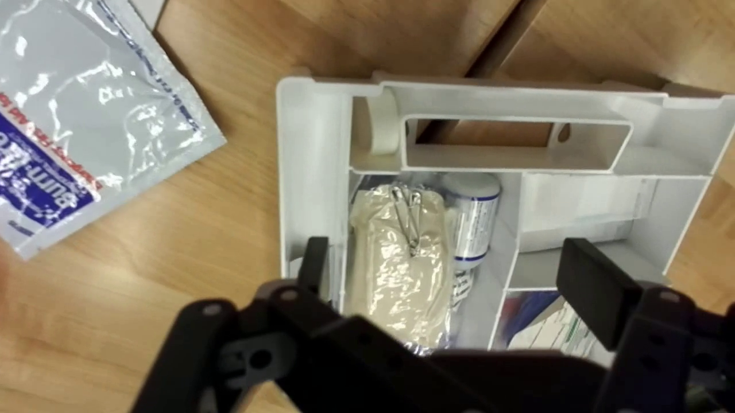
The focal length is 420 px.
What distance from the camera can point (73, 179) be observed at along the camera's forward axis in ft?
0.724

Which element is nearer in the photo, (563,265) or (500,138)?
(563,265)

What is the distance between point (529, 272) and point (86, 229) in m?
0.261

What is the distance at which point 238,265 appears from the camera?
0.268m

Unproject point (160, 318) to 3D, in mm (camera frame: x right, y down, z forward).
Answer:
(-139, 75, 281)

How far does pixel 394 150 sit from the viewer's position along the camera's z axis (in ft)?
0.654

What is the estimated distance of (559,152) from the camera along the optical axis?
242mm

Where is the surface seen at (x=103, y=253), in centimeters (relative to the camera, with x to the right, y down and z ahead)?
(-15.9, 2.8, 25.4)

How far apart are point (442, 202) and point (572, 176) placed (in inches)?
3.00

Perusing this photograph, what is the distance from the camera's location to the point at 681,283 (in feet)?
1.034

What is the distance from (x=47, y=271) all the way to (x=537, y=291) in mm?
299

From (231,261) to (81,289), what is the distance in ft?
0.311

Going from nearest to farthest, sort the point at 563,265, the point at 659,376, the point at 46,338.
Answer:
1. the point at 659,376
2. the point at 563,265
3. the point at 46,338

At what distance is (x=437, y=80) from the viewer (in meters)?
0.196

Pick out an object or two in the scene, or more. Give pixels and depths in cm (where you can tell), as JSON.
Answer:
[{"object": "crinkled silver packet", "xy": [115, 149], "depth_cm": 21.7}, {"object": "small blue-banded white bottle", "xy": [475, 221], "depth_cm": 22.7}, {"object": "pale wooden counter", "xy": [242, 213], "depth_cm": 25.1}, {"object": "white plastic case", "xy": [506, 159], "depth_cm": 22.7}, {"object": "thick off-white roll", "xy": [383, 123], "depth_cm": 19.1}, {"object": "clear-wrapped flat oblong beige pack", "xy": [399, 275]}]

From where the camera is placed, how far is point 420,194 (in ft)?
0.731

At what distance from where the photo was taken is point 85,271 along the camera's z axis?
0.847 ft

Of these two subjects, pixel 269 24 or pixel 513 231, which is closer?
pixel 269 24
